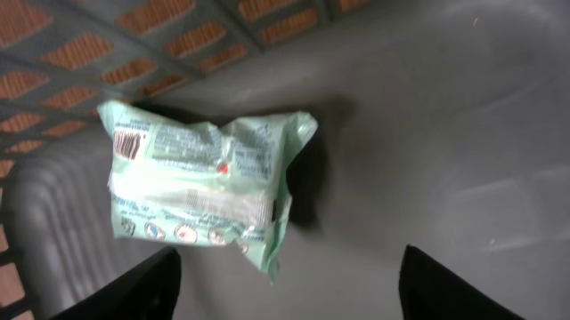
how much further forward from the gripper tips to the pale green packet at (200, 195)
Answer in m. 0.060 m
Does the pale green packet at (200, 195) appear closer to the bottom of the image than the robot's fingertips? no
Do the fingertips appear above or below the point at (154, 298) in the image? above
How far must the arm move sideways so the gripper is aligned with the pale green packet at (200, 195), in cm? left by 4.5 cm
